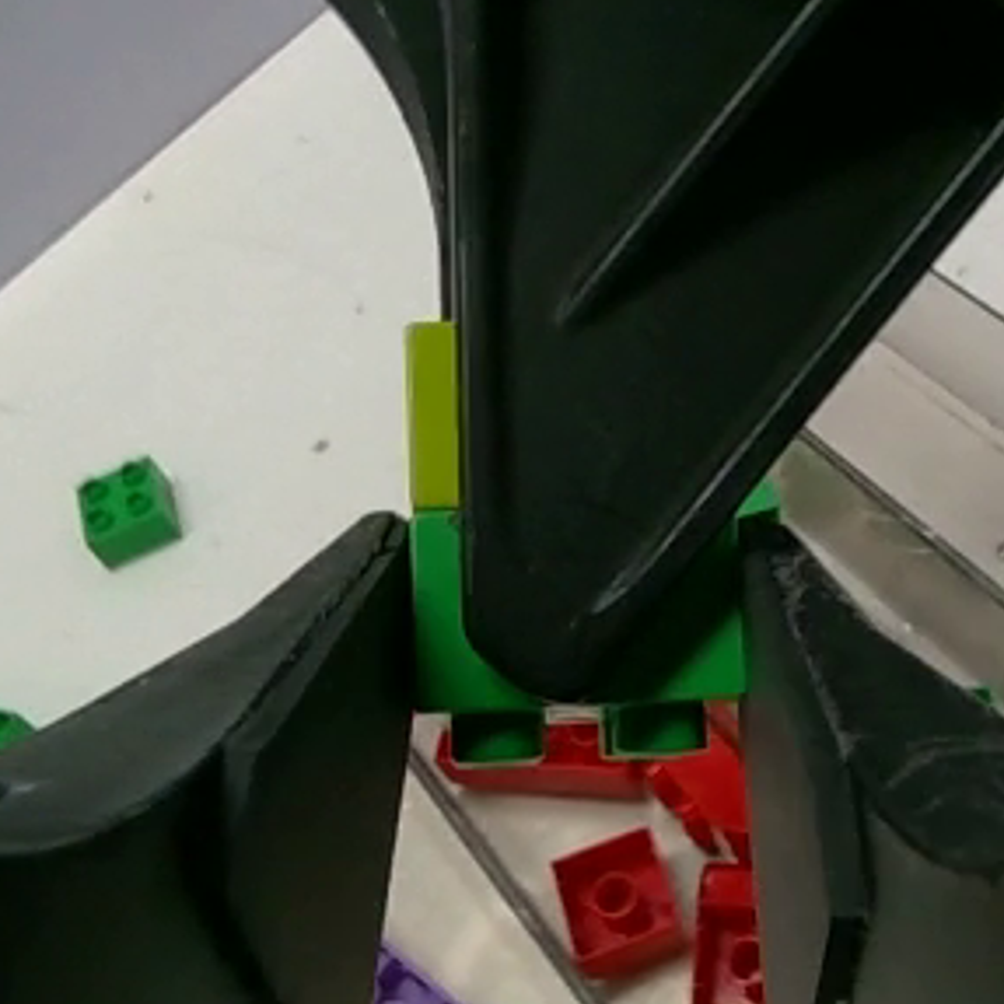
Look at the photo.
Suppose someone mistakenly exchanged the positions of the yellow-green brick located at [432, 348] and the green brick located at [131, 515]. Would the yellow-green brick located at [432, 348] end up on the right or left of the green brick located at [131, 515] from this camera's view?
A) left B) right
A
After rotating the photo 90 degrees counterclockwise, is the yellow-green brick located at [432, 348] higher or lower than the green brick located at [131, 515]?
A) higher B) lower
A
